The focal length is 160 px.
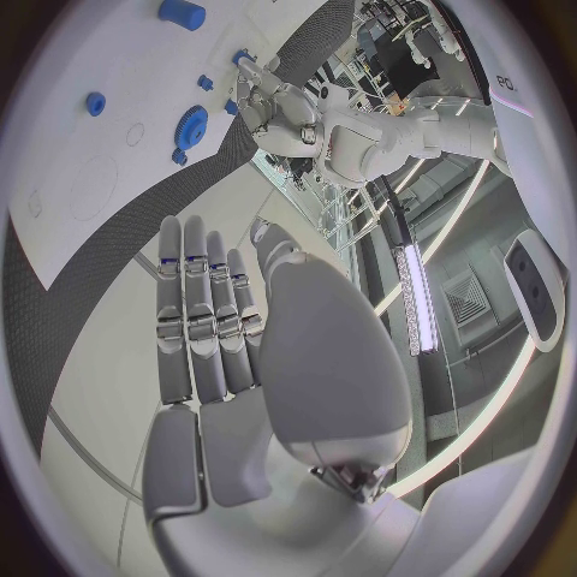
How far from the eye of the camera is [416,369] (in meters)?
1.739

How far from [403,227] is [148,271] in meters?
1.227

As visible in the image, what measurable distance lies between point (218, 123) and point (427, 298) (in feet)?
2.569

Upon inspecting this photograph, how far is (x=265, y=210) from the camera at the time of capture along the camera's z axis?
145.1 centimetres

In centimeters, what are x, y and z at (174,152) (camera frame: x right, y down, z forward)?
(-17.2, -17.4, 18.9)

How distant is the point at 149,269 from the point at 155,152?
2.320ft

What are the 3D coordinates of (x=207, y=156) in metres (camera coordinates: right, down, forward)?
(-0.181, -0.251, 0.313)

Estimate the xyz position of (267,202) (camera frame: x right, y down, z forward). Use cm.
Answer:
(-14.9, -64.5, 143.4)

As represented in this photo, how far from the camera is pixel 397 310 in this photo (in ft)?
7.294

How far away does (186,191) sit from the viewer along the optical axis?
34.8 cm

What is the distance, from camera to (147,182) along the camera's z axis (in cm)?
17.6

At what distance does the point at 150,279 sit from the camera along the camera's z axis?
0.660 metres

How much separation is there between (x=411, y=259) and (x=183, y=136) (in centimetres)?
78.7

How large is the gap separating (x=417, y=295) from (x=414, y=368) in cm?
203.8

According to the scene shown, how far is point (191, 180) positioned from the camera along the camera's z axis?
334mm

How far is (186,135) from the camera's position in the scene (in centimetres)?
17.3

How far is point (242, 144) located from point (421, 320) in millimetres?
826

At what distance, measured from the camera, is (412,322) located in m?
0.508
